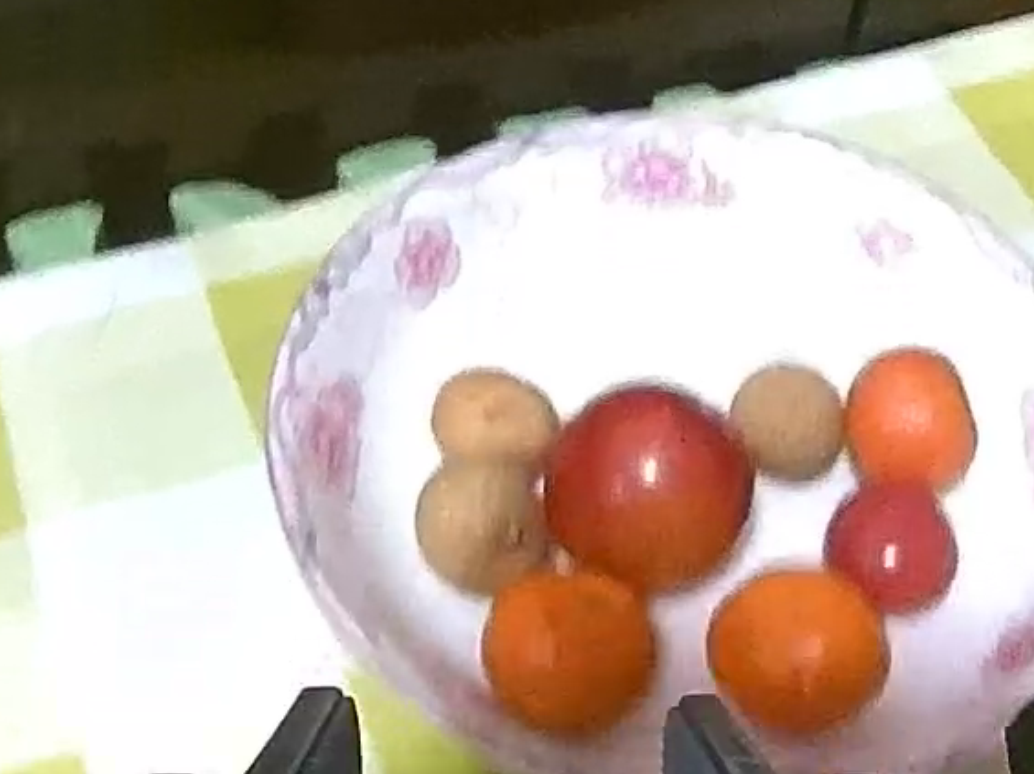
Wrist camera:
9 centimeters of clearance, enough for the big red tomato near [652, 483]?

Yes.

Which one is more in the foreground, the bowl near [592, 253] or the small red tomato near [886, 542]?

The small red tomato.

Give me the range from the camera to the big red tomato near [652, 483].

About 26.0 centimeters.

